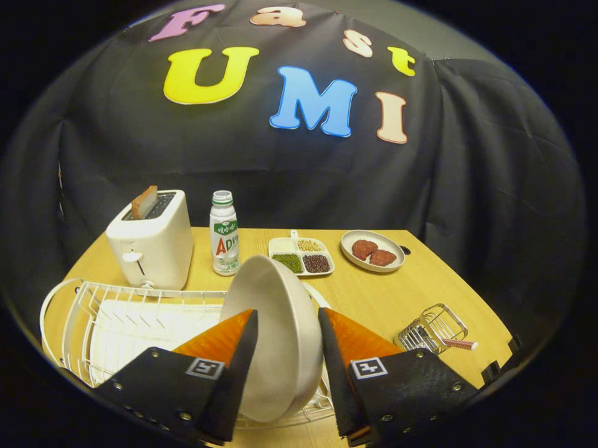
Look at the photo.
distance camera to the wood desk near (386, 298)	40 centimetres
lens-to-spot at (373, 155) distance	80 centimetres
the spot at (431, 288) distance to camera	44 centimetres
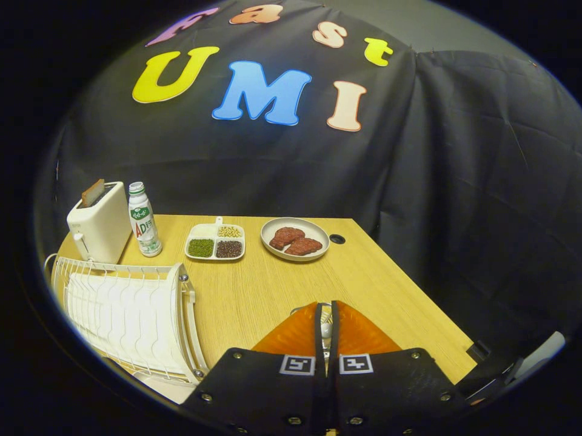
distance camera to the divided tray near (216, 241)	48 centimetres
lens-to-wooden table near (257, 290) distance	38 centimetres
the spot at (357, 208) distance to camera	97 centimetres
